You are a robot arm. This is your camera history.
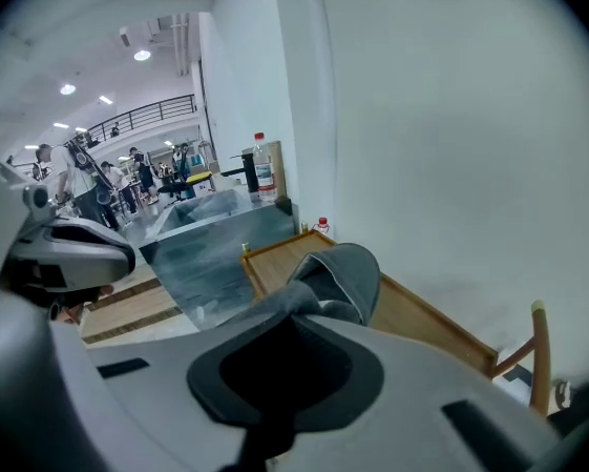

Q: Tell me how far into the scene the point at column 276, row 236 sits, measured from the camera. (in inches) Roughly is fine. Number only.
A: 23
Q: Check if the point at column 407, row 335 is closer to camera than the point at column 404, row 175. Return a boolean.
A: True
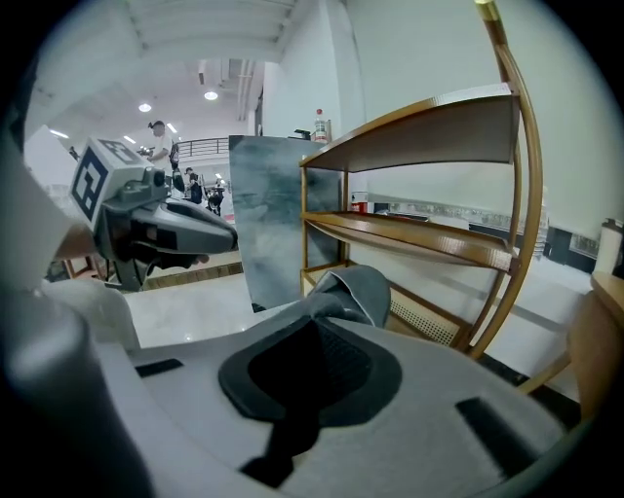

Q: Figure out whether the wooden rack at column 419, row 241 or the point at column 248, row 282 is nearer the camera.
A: wooden rack at column 419, row 241
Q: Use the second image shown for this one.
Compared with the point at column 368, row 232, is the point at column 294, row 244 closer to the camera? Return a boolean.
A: False
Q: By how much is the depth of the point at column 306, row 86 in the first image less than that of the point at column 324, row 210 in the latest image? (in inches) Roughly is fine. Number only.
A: 13
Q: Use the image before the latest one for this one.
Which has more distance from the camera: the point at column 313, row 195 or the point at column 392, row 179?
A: point at column 313, row 195
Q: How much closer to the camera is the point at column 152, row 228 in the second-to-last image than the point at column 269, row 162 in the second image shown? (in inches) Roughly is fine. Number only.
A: 4
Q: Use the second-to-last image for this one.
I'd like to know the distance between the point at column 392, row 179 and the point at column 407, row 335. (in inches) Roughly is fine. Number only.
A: 16
